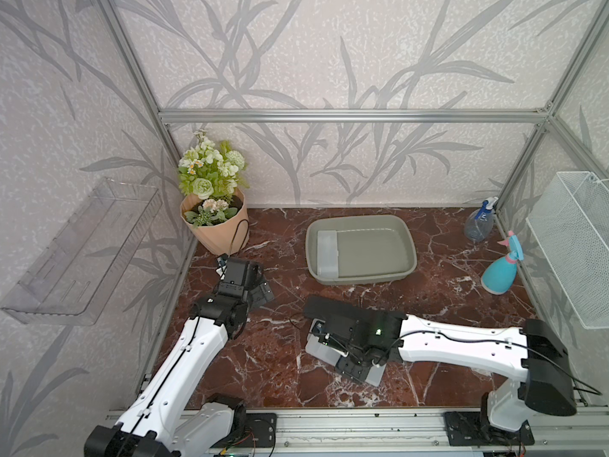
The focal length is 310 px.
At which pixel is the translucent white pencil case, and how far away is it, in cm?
(327, 253), 106.6 cm
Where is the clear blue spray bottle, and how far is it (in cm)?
(478, 227), 114.9 cm
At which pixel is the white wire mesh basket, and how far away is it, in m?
(598, 270), 0.788 m
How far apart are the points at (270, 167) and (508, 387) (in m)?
0.946
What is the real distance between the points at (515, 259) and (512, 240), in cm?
5.5
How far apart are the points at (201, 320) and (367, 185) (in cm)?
83.4
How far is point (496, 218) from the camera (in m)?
1.244
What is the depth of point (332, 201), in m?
1.260
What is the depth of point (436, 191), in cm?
123.5
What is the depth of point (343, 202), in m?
1.270
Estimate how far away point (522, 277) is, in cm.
106.5
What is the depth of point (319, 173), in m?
1.163
